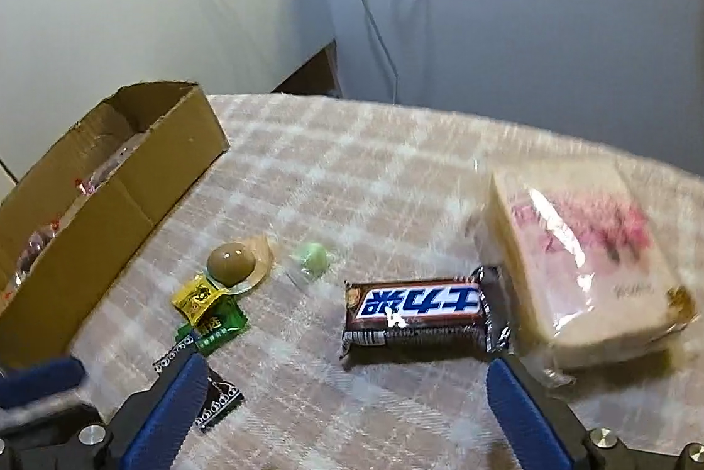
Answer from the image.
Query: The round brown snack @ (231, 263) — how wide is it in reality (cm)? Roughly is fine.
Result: 3
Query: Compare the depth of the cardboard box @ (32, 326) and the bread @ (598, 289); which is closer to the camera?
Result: bread
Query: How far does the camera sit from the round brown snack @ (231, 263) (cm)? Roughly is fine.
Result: 22
